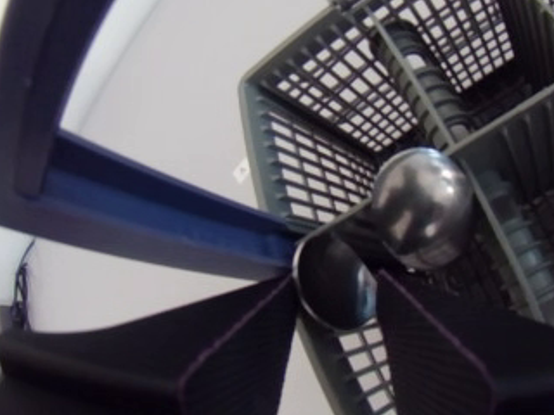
(1) Straight-line distance, the point at (475, 270) to the point at (428, 106), in cm? No need to be exact. Say it as you would aloud.
Solution: eleven centimetres
(2) Which is farther from the spot the photo was taken from, the point at (128, 153) or the point at (404, 44)?
Solution: the point at (128, 153)
(3) Please give distance of the point at (225, 320) from the point at (440, 222). (Unit: cm) No need to be exact. Say it as you would aloud.
Solution: six centimetres
(4) What's the distance from my viewpoint to the point at (225, 320), in cm? No need to be exact. Say it as you would aloud.
Solution: seven centimetres
(5) Check the photo: how much farther is the point at (475, 270) than the point at (428, 106), in cm? No need to be exact. Say it as you would aloud.
Solution: seven centimetres
